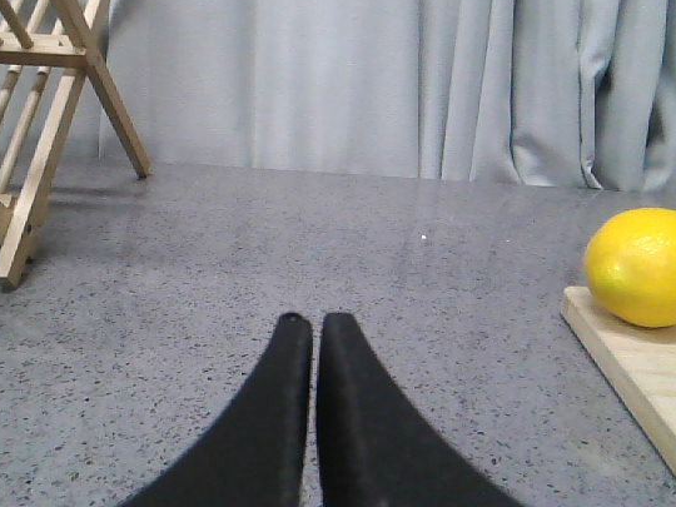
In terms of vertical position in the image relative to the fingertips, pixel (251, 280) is further up.
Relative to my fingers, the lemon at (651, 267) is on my right.
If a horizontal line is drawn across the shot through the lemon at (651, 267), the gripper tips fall below it.
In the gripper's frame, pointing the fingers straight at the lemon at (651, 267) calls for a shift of 0.176 meters to the right and 0.083 meters down.
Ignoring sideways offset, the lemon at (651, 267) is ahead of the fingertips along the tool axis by 0.187 meters.
